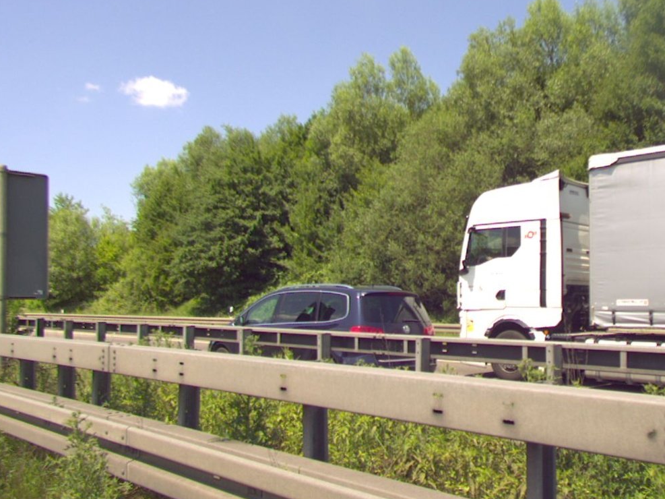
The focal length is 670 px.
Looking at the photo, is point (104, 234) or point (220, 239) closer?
point (220, 239)

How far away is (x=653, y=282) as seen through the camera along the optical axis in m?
11.4

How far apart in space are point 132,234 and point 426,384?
54.7 metres

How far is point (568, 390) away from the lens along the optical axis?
35.5 feet

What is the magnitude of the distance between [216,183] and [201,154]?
15588 mm

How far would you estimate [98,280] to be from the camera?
64030 mm

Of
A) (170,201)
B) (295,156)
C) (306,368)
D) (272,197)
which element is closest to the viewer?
(306,368)

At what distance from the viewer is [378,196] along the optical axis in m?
31.4

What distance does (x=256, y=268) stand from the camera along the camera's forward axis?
44578 mm

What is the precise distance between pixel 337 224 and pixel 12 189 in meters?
28.7

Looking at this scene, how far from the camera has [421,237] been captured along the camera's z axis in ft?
94.5

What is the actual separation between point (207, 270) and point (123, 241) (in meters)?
30.8

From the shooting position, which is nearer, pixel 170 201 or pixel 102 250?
pixel 170 201

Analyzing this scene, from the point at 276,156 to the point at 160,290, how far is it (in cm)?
1437

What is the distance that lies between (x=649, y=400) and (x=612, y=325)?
4.79ft

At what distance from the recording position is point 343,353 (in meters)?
6.59

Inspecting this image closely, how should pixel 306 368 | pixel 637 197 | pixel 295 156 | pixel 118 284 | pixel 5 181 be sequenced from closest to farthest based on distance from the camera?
pixel 306 368 → pixel 637 197 → pixel 5 181 → pixel 295 156 → pixel 118 284

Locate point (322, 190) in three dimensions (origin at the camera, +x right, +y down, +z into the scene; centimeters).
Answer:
(-53, -350, 4225)

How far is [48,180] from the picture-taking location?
12.1 metres

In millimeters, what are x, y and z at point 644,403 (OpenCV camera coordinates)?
(4695, 2257, 9506)

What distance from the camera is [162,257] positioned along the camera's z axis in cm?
5191

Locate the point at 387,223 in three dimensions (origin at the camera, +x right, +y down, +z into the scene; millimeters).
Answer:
(2674, -1213, 32594)

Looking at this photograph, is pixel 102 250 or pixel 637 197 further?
pixel 102 250
